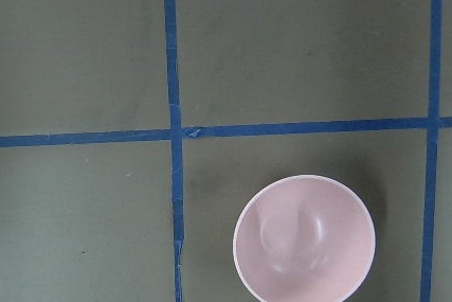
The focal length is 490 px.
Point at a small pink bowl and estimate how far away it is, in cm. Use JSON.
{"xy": [303, 247], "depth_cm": 45.9}
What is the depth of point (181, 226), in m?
0.461
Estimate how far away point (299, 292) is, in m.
0.437
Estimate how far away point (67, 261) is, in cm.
46.6
